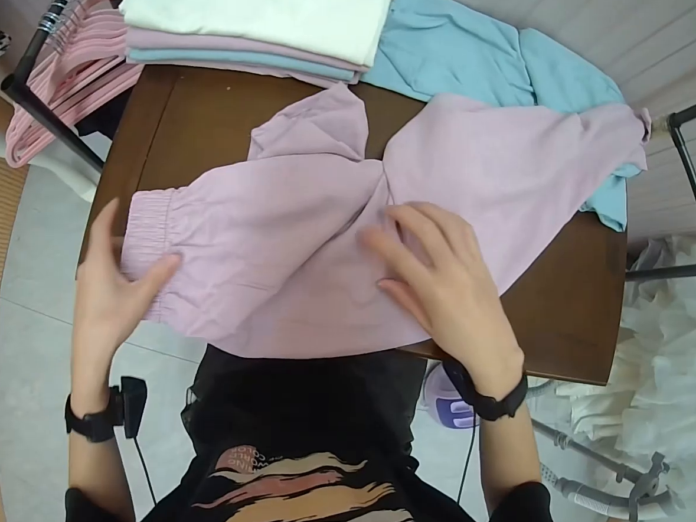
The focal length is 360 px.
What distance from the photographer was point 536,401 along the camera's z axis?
4.049 ft

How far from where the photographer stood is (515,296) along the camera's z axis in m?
0.481

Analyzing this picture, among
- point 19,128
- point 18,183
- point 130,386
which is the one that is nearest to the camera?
point 130,386

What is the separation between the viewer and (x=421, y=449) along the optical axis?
1092mm

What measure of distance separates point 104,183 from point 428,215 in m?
0.372

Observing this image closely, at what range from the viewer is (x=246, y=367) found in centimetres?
50.9

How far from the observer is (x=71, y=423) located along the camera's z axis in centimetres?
24.1

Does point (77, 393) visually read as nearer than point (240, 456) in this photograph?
Yes

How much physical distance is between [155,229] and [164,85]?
20.3 cm

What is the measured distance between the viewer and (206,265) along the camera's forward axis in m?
0.348

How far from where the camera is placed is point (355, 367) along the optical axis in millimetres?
522

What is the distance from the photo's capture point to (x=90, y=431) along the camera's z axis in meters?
0.251

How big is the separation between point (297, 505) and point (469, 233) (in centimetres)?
28.0

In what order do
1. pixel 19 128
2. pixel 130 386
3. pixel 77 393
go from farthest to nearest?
pixel 19 128 > pixel 130 386 > pixel 77 393

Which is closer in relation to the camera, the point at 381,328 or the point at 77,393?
the point at 77,393

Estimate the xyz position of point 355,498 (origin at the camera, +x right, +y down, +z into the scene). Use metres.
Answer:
(0.011, 0.212, 0.275)

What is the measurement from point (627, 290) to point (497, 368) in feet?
4.022

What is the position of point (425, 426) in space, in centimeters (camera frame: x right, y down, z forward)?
(27.0, 54.6, 110.5)

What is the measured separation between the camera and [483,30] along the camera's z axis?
0.460 meters

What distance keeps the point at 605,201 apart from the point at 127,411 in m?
0.686

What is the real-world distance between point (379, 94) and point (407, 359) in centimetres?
41.0

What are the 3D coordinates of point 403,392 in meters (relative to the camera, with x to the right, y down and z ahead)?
(0.095, 0.213, 0.565)

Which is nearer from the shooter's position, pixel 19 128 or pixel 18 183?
pixel 19 128
